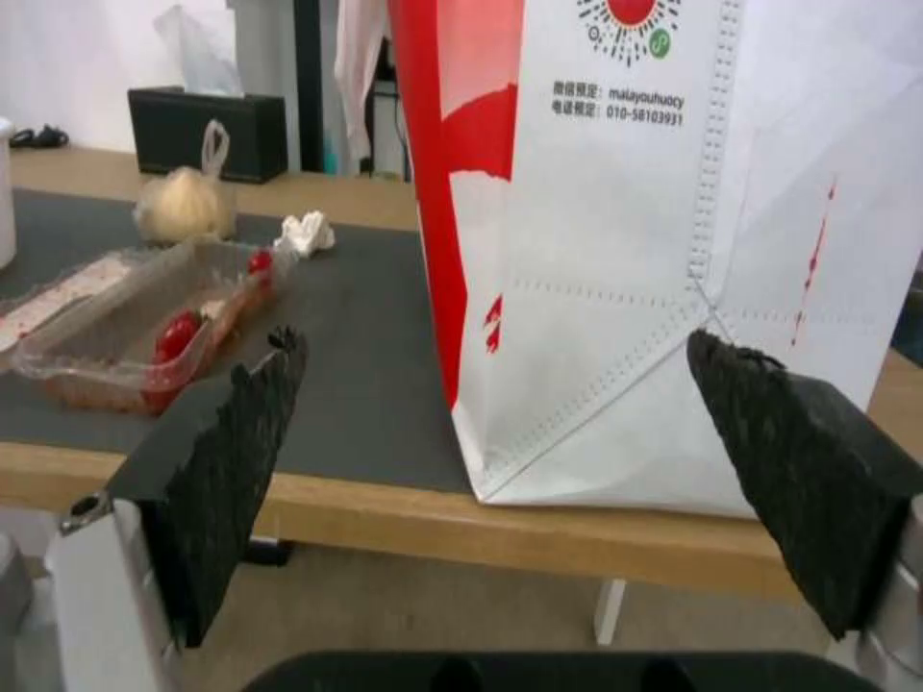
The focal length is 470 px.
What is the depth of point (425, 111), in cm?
24.2
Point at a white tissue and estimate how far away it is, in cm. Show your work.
Location: (306, 234)
Opposite edges: (274, 242), (331, 229)
Span in pixels = sqrt((331 - 274)^2 + (242 - 229)^2) = 58 px
Actual span ≈ 6.1 cm
Depth = focal length * actual span / span in pixels = 470 * 6.1 / 58 = 49.4 cm
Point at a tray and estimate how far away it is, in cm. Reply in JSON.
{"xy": [94, 378], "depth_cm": 26.7}
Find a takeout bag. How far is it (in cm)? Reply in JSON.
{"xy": [642, 171], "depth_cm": 20.1}
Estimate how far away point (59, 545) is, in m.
0.061
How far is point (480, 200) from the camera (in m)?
0.220
